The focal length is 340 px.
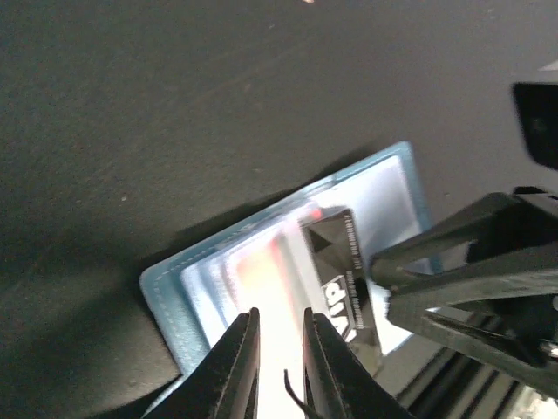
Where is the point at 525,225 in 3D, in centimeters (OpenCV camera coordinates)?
(11.8, 0.6, 16.3)

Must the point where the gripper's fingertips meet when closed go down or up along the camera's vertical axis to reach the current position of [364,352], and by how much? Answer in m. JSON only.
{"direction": "down", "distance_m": 0.034}

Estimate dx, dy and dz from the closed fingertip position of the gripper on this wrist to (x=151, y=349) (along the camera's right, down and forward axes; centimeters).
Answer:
(-4.5, 1.4, 2.2)

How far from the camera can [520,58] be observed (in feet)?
1.17

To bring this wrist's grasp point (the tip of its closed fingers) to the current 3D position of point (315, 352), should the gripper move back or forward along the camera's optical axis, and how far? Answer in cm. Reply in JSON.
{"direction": "back", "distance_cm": 2.1}

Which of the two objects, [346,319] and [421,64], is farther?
[421,64]

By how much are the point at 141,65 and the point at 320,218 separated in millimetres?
92

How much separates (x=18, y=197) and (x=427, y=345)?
22.7 centimetres

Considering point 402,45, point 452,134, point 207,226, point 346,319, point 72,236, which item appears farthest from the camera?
point 452,134

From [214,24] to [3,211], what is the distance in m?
0.10

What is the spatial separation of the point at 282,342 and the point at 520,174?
32.2 centimetres

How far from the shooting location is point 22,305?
97 mm

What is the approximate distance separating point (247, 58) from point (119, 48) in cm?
5.3

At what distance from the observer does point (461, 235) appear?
165 mm

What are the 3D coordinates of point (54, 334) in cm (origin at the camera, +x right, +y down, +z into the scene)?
(-6.8, 3.7, 10.1)

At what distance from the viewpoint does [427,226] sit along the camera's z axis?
0.22 metres

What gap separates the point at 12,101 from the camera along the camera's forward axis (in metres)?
0.10

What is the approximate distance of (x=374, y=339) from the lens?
170 mm

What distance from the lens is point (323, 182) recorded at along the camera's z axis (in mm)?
167

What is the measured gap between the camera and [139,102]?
0.397 feet

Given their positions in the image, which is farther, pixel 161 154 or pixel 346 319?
pixel 346 319

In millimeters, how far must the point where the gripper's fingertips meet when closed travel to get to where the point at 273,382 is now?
48

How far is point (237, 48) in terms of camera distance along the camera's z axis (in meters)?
0.15

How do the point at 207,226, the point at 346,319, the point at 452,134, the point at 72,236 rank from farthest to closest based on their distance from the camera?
the point at 452,134
the point at 346,319
the point at 207,226
the point at 72,236

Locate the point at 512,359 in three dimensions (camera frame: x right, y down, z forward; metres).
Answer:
(0.094, 0.060, 0.138)

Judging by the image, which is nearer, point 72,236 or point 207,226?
point 72,236
